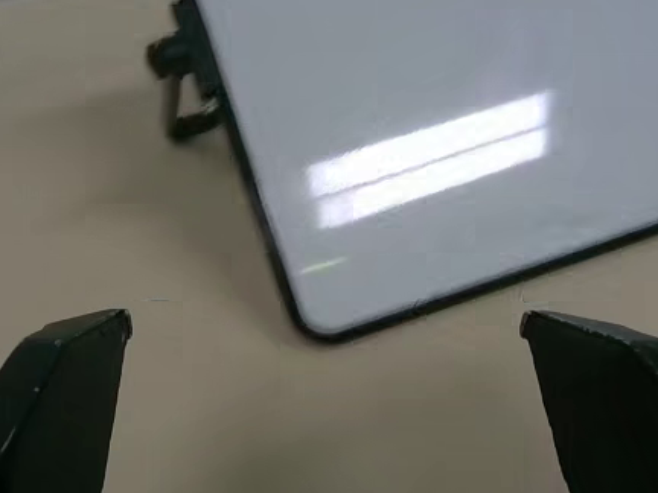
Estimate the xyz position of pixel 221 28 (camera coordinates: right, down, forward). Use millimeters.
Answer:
(-33, -66, 183)

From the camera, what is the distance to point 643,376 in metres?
0.075

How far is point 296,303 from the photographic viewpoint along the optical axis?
166mm

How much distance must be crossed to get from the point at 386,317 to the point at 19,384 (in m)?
0.116

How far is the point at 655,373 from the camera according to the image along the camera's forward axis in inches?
2.90

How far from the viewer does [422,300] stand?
173 millimetres

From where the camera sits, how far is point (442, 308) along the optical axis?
17.6 centimetres

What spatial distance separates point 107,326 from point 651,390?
0.246 ft

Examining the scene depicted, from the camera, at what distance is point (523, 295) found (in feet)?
0.602

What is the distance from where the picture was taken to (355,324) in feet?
0.550

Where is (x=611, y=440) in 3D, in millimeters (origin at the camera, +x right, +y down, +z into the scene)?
(37, 26, 80)

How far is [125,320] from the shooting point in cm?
10.1

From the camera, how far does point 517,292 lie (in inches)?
7.27

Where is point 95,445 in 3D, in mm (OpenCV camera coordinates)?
(-33, 28, 80)

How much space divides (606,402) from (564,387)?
0.040 ft
